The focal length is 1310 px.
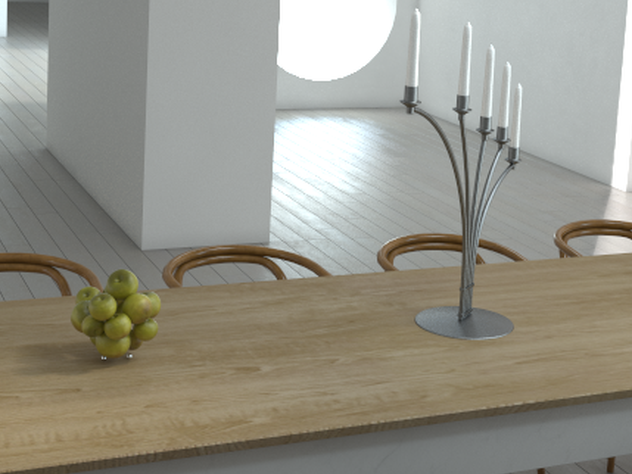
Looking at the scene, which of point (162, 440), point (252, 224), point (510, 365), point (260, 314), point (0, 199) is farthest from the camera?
point (0, 199)

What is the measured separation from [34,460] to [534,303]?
5.23 ft

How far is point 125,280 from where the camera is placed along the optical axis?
122 inches

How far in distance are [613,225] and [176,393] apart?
2.49 meters

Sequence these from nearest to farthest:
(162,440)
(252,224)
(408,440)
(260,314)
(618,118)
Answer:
1. (162,440)
2. (408,440)
3. (260,314)
4. (252,224)
5. (618,118)

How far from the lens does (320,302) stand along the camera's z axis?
3629mm

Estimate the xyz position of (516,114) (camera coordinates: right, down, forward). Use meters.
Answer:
(0.56, -0.34, 3.62)

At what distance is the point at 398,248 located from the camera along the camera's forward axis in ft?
15.0

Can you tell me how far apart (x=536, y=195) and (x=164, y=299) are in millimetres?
5334

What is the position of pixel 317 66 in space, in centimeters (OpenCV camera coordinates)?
(1, -184, 1403)

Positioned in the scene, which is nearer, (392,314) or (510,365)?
(510,365)

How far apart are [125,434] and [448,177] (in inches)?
252

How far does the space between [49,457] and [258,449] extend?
0.43 m

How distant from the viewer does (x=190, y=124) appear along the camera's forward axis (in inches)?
269

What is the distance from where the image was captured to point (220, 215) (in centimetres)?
703

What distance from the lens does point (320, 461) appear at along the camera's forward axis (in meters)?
2.87

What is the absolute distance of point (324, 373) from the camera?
3.12m

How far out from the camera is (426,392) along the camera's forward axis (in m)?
3.03

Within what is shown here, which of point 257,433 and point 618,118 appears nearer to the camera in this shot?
point 257,433

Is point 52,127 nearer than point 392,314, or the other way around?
point 392,314

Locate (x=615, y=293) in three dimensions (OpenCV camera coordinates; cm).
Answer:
(88, 17, 382)

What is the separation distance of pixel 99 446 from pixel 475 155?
289 inches

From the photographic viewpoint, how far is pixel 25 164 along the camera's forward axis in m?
8.75
